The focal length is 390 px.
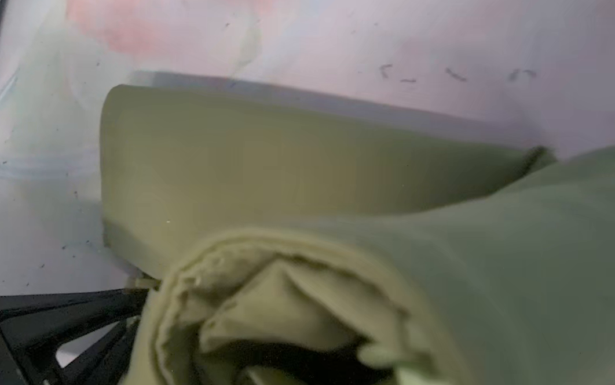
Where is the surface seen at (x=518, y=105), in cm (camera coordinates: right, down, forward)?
(8.7, -3.3, 19.5)

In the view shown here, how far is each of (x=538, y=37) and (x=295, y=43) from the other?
0.355 feet

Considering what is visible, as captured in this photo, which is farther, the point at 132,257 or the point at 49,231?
the point at 49,231

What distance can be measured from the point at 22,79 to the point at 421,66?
27.4 centimetres

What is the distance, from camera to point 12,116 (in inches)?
10.59

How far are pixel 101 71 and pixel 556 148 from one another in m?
0.256

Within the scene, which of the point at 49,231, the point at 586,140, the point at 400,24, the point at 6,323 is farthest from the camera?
the point at 49,231

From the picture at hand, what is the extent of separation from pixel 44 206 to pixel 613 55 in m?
0.311

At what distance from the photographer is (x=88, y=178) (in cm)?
24.1

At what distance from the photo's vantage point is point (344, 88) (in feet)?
0.704

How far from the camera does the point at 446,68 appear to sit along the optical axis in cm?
20.5

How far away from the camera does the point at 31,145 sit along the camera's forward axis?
0.259 metres

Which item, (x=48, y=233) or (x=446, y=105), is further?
(x=48, y=233)

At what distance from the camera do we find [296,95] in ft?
0.721

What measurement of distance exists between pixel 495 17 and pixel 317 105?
83 millimetres

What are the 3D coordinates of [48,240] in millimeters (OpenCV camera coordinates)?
(-176, 30, 239)

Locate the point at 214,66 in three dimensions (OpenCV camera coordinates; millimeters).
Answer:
(-56, -68, 236)

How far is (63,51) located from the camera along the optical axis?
269 mm

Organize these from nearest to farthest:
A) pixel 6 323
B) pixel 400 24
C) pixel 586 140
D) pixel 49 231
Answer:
1. pixel 6 323
2. pixel 586 140
3. pixel 400 24
4. pixel 49 231

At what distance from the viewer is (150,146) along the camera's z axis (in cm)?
21.6

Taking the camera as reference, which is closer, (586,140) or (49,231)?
(586,140)

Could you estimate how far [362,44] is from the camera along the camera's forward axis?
8.56 inches

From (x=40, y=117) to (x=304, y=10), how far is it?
0.639 feet
